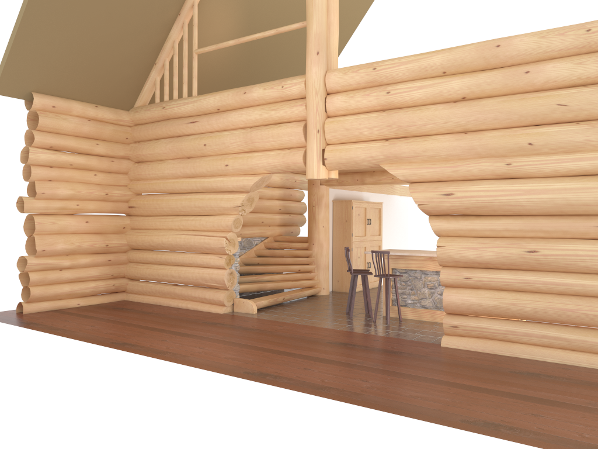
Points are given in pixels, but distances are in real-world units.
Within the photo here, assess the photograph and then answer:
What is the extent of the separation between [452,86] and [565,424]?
4944 millimetres

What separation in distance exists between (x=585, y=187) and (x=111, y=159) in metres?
9.39

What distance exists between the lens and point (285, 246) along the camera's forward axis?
1329 centimetres

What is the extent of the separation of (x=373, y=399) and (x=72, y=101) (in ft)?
29.3

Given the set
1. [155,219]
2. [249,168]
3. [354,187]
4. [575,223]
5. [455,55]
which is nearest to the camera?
[575,223]

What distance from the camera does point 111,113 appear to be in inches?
458

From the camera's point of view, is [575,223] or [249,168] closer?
[575,223]

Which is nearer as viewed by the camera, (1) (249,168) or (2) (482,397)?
(2) (482,397)

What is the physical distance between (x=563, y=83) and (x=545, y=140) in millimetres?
807

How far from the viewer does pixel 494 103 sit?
7.38m

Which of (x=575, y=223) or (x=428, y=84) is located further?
(x=428, y=84)

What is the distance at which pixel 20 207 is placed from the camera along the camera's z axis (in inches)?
408

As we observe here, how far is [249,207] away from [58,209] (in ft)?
13.1

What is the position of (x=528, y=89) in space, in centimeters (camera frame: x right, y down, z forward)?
(322, -189, 725)

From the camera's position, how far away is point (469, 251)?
753cm

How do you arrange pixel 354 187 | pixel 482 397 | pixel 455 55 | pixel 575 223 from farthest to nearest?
1. pixel 354 187
2. pixel 455 55
3. pixel 575 223
4. pixel 482 397

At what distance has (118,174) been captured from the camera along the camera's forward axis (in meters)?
11.9

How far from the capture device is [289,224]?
14.2 metres

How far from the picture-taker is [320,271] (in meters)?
13.0

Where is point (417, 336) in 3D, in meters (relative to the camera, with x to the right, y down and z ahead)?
(1.91, 1.81, 8.37)

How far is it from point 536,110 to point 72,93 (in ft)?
29.2

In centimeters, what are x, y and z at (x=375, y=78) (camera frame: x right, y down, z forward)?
(125, -239, 850)

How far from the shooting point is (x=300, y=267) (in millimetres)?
12839
